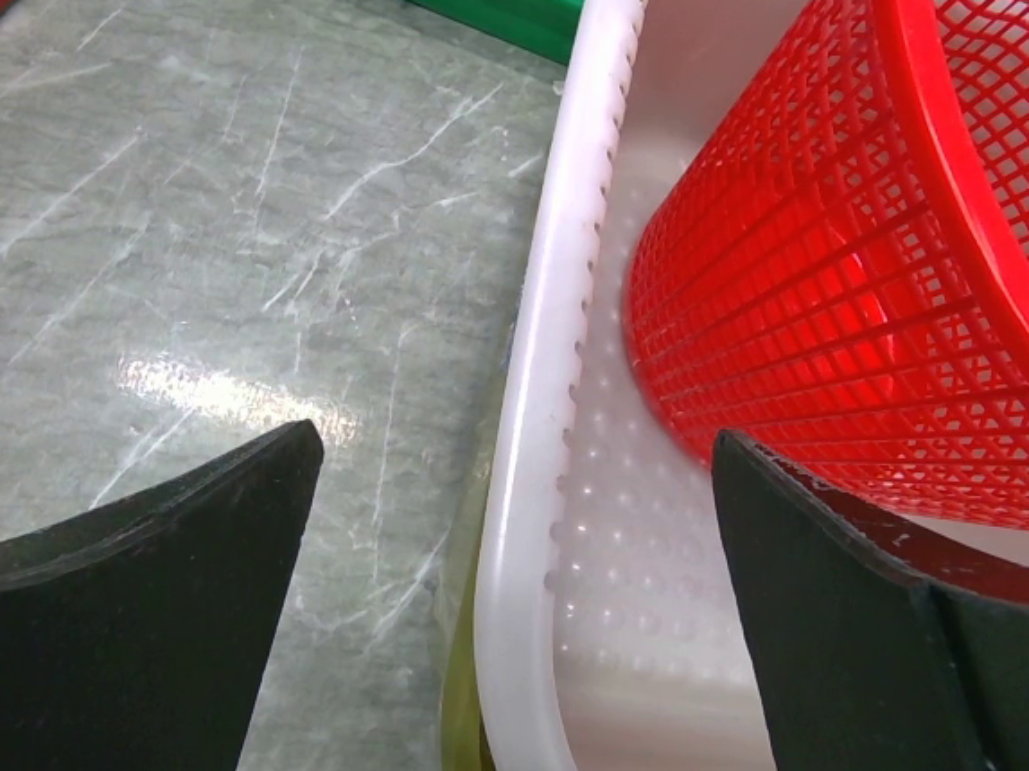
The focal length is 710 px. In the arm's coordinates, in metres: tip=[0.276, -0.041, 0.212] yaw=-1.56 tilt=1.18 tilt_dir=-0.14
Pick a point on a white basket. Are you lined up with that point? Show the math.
White basket: pixel (607, 633)
Going straight down, the gripper lands at: (486, 454)
Gap right in the image ~ 0.099 m
Gap up in the image ~ -0.058 m
Image right, in the arm's axes = (cos(yaw), sin(yaw)) = (cos(-1.56), sin(-1.56)) = (0.011, -1.000)
Image up, in the arm's axes = (-sin(yaw), cos(yaw)) = (1.000, 0.011)
Move = gap right * image right + gap up * image up = 0.099 * (0.011, -1.000) + (-0.058) * (1.000, 0.011) = (-0.057, -0.100) m
New position = tip + move = (0.276, -0.041) + (-0.057, -0.100) = (0.219, -0.141) m
Length of the move = sqrt((-0.057)**2 + (-0.100)**2) = 0.115 m
Lined up (within 0.02 m)? 0.115 >= 0.02, so no
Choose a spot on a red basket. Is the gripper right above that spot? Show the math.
Red basket: pixel (871, 286)
Going straight down, the gripper lands at: (486, 454)
Gap right in the image ~ 0.085 m
Gap up in the image ~ 0.041 m
Image right, in the arm's axes = (cos(yaw), sin(yaw)) = (cos(-1.56), sin(-1.56)) = (0.011, -1.000)
Image up, in the arm's axes = (-sin(yaw), cos(yaw)) = (1.000, 0.011)
Move = gap right * image right + gap up * image up = 0.085 * (0.011, -1.000) + 0.041 * (1.000, 0.011) = (0.042, -0.085) m
New position = tip + move = (0.276, -0.041) + (0.042, -0.085) = (0.318, -0.126) m
Length of the move = sqrt(0.042**2 + (-0.085)**2) = 0.095 m
Lined up (within 0.02 m)? 0.095 >= 0.02, so no
